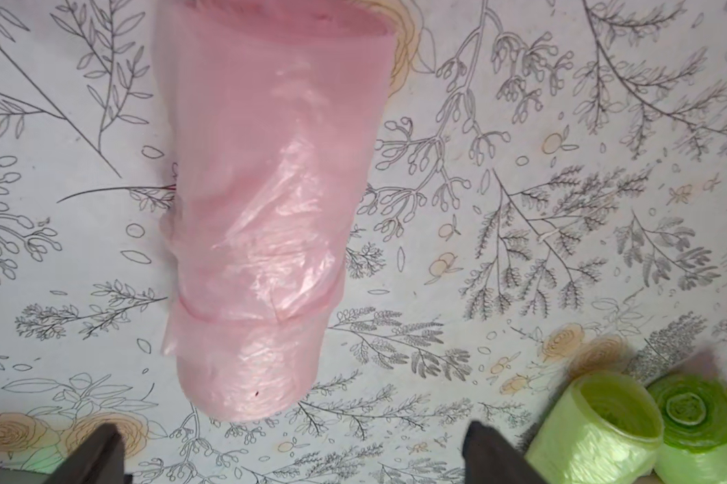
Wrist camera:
Question: Which side of the frame should the arm head for if it wants to touch the green roll at (594, 448): left or right?
Answer: right

Question: If a grayscale depth render shows close things white and distant things black, which would be whiter, the green roll at (594, 448) or the outermost pink roll at (274, 64)?
Answer: the outermost pink roll

Question: A helper must lay a rope straight from the camera to one object. Which requires the longest rope, the outermost pink roll at (274, 64) or the green roll at (594, 448)?
Answer: the green roll

Question: In the image, which direction should the green roll at (594, 448) be nudged to increase its distance from the outermost pink roll at (274, 64), right or left?
Answer: right

